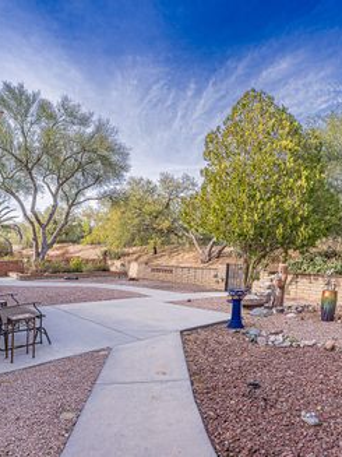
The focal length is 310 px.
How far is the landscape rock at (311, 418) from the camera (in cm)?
261.7
